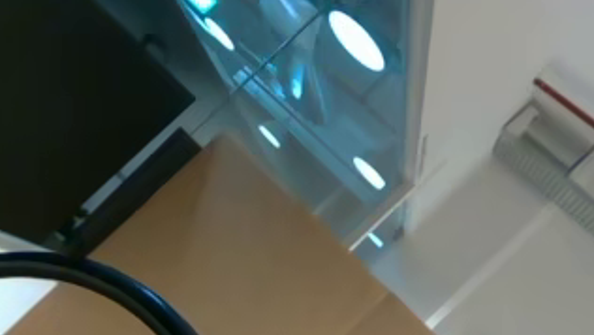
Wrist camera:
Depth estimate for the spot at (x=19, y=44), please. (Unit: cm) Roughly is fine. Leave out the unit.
76

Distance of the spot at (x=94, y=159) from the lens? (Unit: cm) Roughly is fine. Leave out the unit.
101

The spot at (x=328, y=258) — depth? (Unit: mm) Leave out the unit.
1018

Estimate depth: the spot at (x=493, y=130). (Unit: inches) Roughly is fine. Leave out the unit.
122

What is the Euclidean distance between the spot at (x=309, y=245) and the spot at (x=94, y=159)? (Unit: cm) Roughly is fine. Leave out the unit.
39

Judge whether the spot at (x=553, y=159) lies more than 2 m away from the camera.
Yes.

